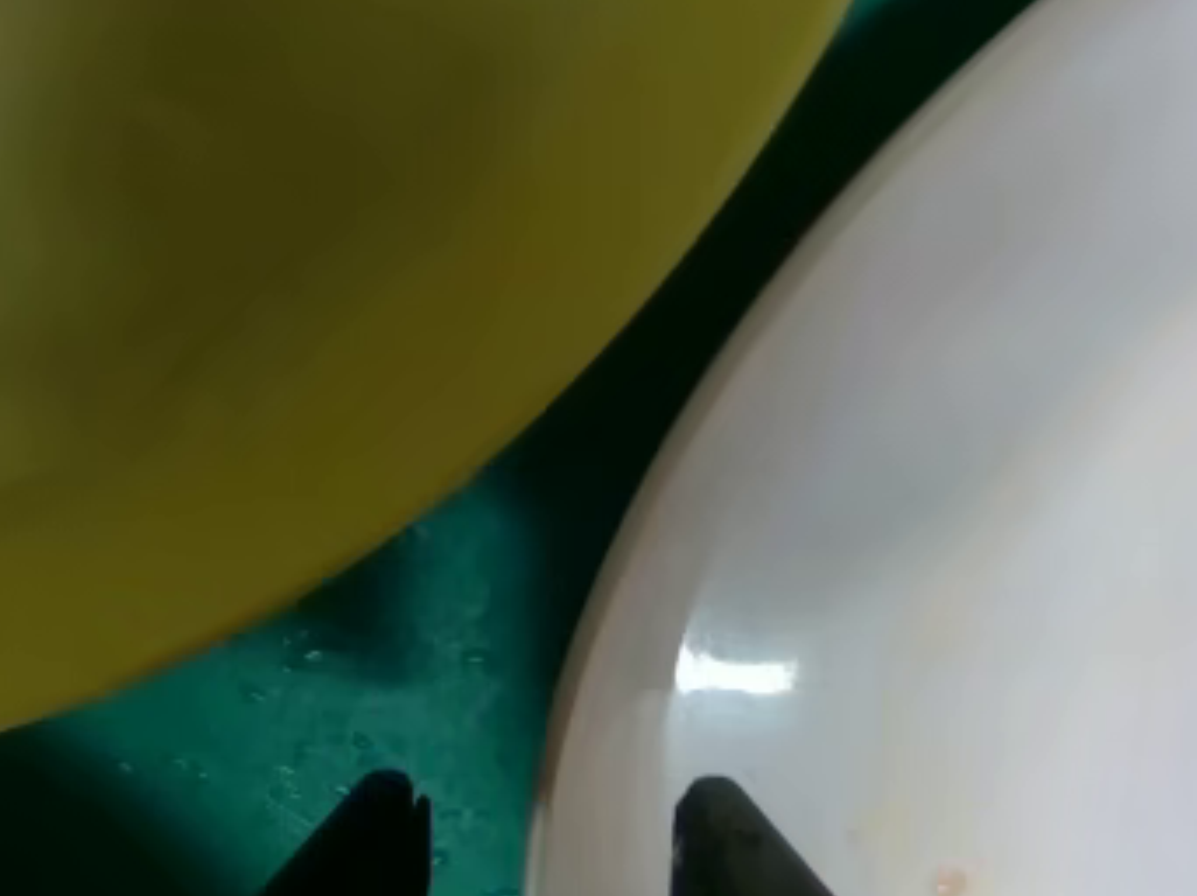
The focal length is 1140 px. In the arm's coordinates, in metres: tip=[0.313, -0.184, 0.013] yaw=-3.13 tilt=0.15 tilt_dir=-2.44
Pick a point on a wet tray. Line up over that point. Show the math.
Wet tray: pixel (302, 740)
Spot straight below the gripper: (528, 746)
Gap right in the image ≈ -0.021 m
Gap up in the image ≈ -0.002 m
Image right, in the arm's axes = (cos(yaw), sin(yaw)) = (cos(-3.13), sin(-3.13)) = (-1.000, -0.012)
Image up, in the arm's axes = (-sin(yaw), cos(yaw)) = (0.012, -1.000)
Move = gap right · image right + gap up · image up = -0.021 · (-1.000, -0.012) + (-0.002) · (0.012, -1.000) = (0.021, 0.002) m
New position = tip + move = (0.313, -0.184) + (0.021, 0.002) = (0.334, -0.182) m
Distance to move = √(0.021² + 0.002²) = 0.021 m
Lined up before moving (within 0.02 m)? 0.021 ≥ 0.02, so no
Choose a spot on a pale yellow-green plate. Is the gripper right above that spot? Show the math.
Pale yellow-green plate: pixel (57, 250)
Spot straight below the gripper: (528, 746)
Gap right in the image ≈ -0.036 m
Gap up in the image ≈ 0.046 m
Image right, in the arm's axes = (cos(yaw), sin(yaw)) = (cos(-3.13), sin(-3.13)) = (-1.000, -0.012)
Image up, in the arm's axes = (-sin(yaw), cos(yaw)) = (0.012, -1.000)
Move = gap right · image right + gap up · image up = -0.036 · (-1.000, -0.012) + 0.046 · (0.012, -1.000) = (0.037, -0.046) m
New position = tip + move = (0.313, -0.184) + (0.037, -0.046) = (0.350, -0.230) m
Distance to move = √(0.037² + (-0.046)²) = 0.059 m
Lined up (within 0.02 m)? 0.059 ≥ 0.02, so no
